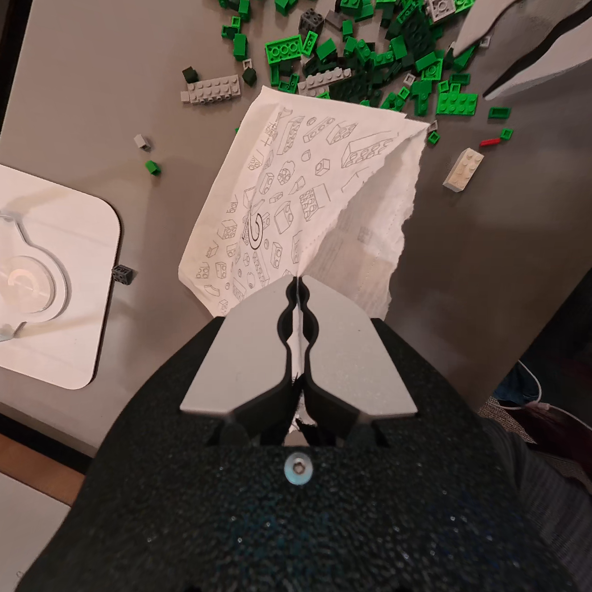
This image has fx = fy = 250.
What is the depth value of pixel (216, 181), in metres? 0.228 metres
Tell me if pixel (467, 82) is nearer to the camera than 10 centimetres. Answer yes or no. no
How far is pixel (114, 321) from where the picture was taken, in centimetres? 28.1 centimetres
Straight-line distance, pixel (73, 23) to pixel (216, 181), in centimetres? 19.6 centimetres
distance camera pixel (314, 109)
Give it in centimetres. 16.6 centimetres
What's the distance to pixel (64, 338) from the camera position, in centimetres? 28.5 centimetres
